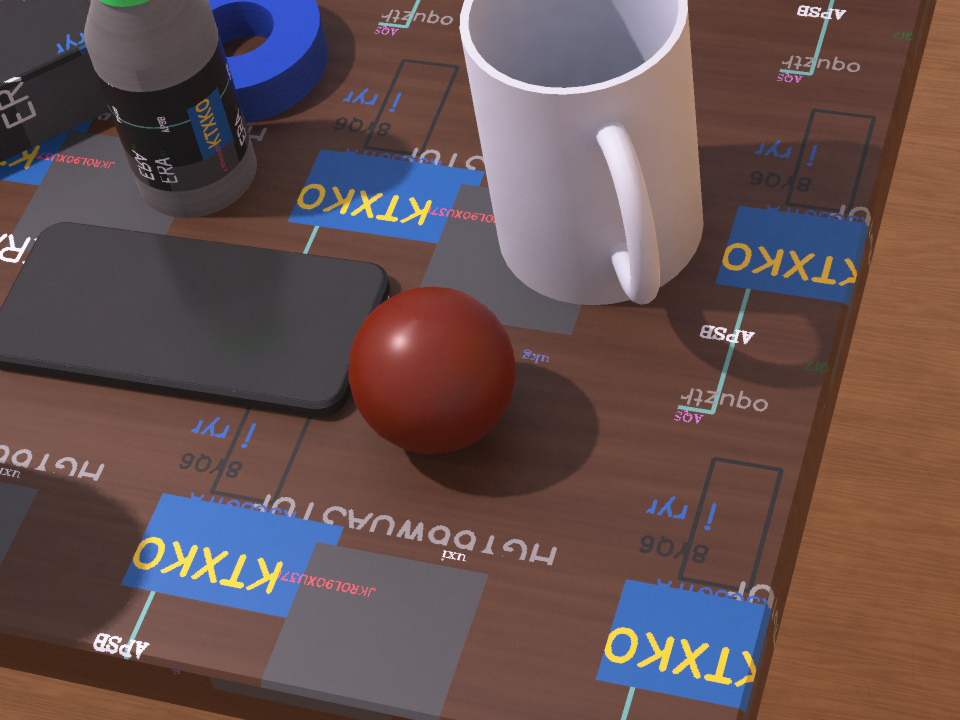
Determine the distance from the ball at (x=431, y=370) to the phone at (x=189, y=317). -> approximately 12.5 cm
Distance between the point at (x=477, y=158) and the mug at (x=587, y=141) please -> approximately 12.4 cm
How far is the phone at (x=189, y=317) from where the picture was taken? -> approximately 79.6 cm
